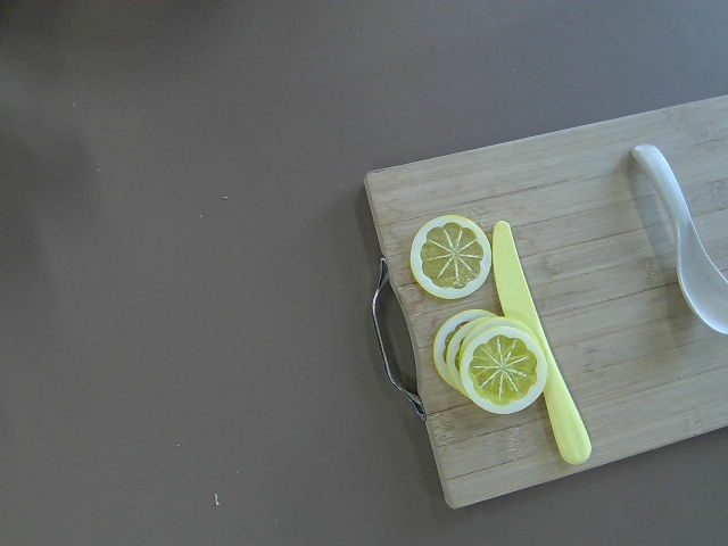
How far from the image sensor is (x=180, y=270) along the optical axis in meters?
0.372

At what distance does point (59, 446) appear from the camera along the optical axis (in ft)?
1.150

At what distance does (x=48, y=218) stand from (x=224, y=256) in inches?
4.92

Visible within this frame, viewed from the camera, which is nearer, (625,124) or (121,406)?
(121,406)

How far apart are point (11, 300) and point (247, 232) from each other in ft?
0.542

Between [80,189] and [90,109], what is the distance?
0.060m

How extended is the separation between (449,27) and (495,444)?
1.030ft

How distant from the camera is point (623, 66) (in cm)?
42.1

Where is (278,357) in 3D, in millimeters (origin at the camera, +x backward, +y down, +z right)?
(-370, 57, -60)

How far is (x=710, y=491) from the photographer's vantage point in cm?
38.1

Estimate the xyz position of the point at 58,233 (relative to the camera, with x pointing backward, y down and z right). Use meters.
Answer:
(-0.369, -0.030, -0.214)

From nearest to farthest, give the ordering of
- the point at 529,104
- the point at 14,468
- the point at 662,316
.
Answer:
the point at 14,468, the point at 662,316, the point at 529,104

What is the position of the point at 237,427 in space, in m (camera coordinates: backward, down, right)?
(-0.361, 0.103, -0.087)

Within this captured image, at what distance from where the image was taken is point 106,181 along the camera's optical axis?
0.376 metres

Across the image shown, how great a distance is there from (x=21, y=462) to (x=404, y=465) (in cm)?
25.5

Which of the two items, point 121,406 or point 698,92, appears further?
point 698,92

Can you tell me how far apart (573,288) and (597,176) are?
8.7 cm

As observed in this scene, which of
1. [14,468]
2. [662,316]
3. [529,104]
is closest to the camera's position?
[14,468]

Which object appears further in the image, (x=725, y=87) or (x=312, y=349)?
(x=725, y=87)

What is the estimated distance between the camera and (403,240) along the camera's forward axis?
0.371 meters

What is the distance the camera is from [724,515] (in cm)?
37.9

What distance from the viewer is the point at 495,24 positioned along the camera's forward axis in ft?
1.368

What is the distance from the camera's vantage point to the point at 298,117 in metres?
0.394
